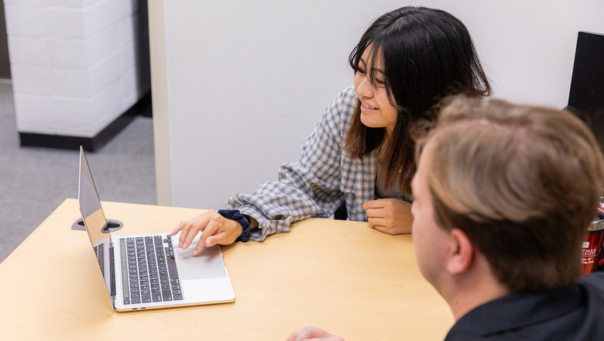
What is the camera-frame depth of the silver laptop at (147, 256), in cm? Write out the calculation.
Opposite edges: (81, 147), (138, 310)
Actual size parallel to the image plane ≈ 32.7 cm
Size in pixels = √((138 − 81)² + (310 − 147)²) = 173 px
Focal length ≈ 590 px
Distance from the camera = focal length × actual size ÷ size in pixels = 590 × 32.7 ÷ 173 = 111.5 cm
